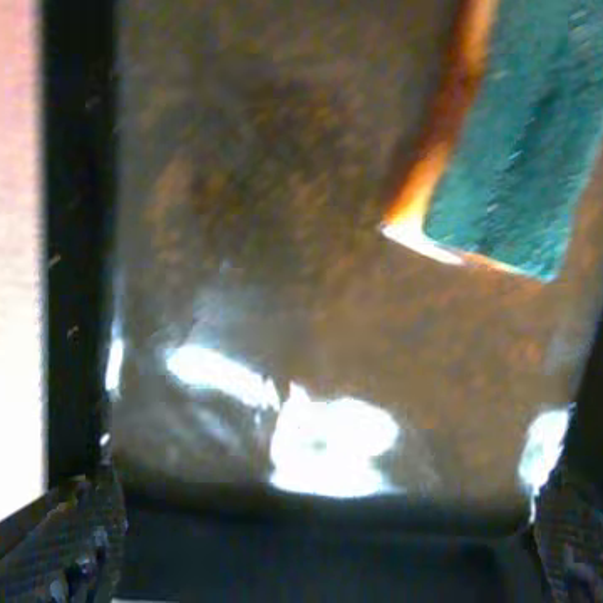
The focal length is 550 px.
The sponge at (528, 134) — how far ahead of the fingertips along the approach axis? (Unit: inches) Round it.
3 inches
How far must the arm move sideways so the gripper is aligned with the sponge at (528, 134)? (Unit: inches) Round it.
2 inches right
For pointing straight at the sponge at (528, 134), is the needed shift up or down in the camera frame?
up
